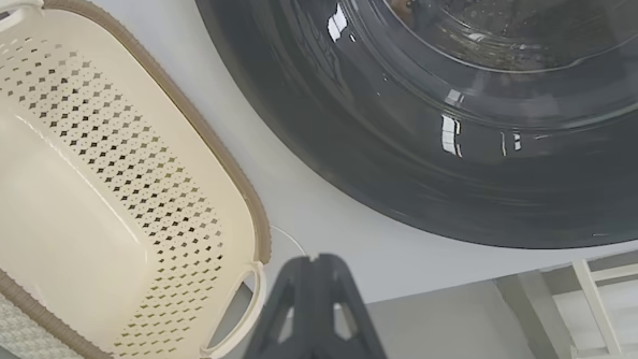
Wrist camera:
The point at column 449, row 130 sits 39 centimeters from the camera.
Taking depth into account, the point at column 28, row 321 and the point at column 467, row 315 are 107 centimeters apart.
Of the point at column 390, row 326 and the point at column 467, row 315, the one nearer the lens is the point at column 390, row 326.
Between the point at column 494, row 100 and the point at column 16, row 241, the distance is 40 centimeters.
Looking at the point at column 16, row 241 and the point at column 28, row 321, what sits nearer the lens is the point at column 28, row 321.
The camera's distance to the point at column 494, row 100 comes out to 39 centimeters.
